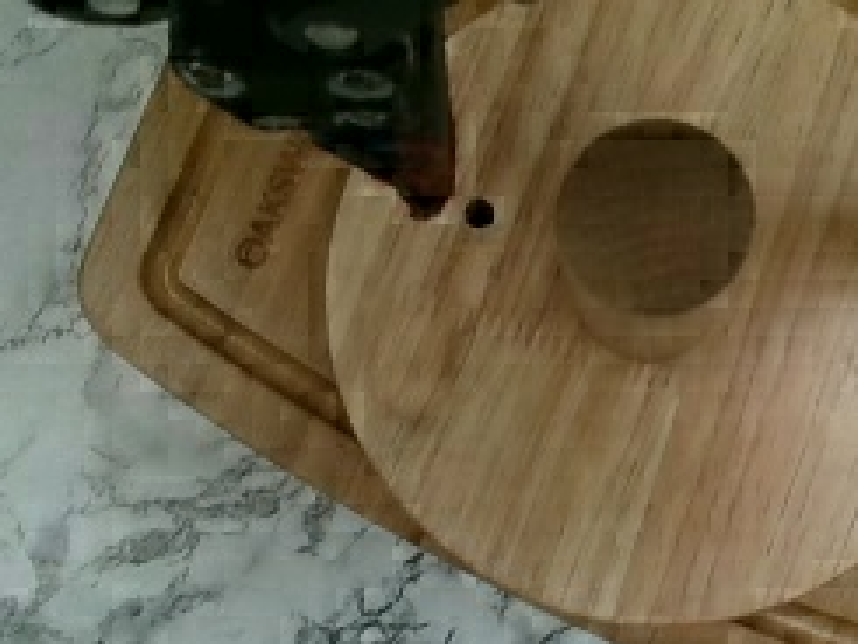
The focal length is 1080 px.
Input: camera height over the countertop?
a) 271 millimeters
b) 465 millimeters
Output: a
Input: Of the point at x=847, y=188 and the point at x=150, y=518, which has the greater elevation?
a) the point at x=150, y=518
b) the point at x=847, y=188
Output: b
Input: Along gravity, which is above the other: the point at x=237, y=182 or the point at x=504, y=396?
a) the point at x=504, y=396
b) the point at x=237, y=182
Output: a
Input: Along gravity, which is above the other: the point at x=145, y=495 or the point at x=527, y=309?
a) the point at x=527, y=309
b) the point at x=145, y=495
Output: a
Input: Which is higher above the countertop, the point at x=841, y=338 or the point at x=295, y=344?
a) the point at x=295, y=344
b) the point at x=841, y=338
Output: b
